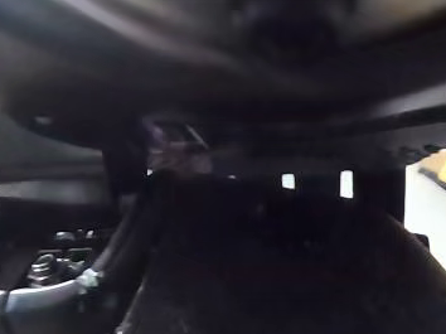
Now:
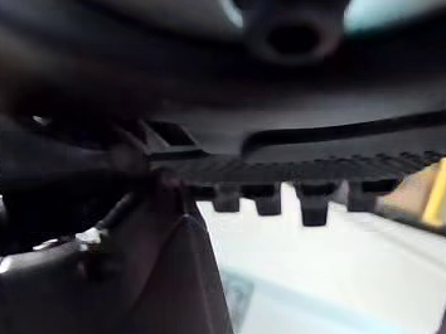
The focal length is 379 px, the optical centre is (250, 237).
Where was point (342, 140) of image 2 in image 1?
on the gripper
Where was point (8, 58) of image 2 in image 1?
on the gripper
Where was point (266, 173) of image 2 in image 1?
on the gripper
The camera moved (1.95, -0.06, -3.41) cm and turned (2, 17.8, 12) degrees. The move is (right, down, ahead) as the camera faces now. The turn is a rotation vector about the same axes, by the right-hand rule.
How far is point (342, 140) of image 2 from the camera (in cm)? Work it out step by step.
Same point in image 1: it moves with the camera, so can't triangulate
Estimated depth ~ 6.6 cm
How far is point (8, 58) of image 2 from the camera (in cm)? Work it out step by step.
Same point in image 1: it moves with the camera, so can't triangulate
Estimated depth ~ 5.3 cm
